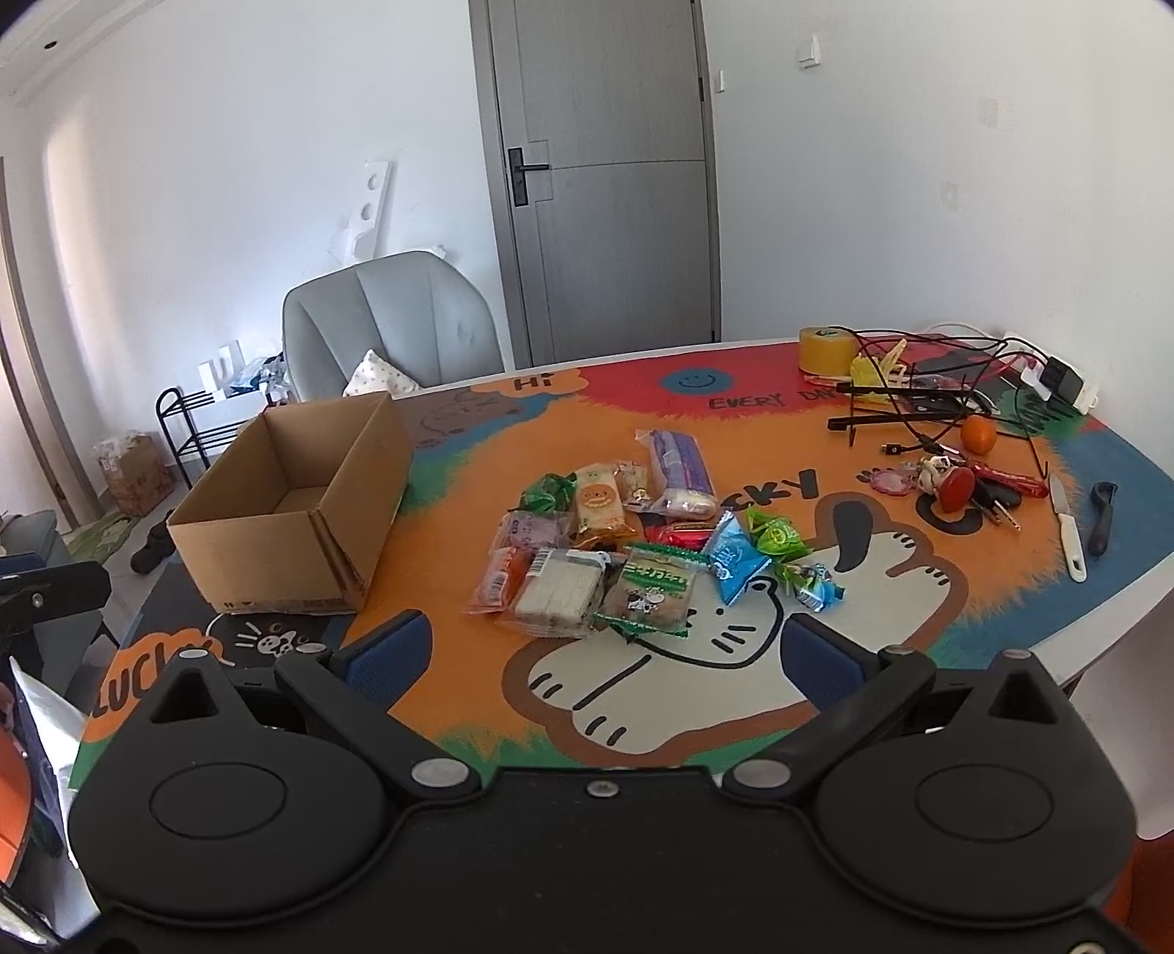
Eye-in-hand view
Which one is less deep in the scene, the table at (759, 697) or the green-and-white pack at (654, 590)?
the table
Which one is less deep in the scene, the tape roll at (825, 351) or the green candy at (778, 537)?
the green candy
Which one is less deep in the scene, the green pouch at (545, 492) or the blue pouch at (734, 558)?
the blue pouch
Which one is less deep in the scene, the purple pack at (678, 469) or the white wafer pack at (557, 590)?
the white wafer pack
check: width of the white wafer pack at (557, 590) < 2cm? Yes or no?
no
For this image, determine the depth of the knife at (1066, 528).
0.372m
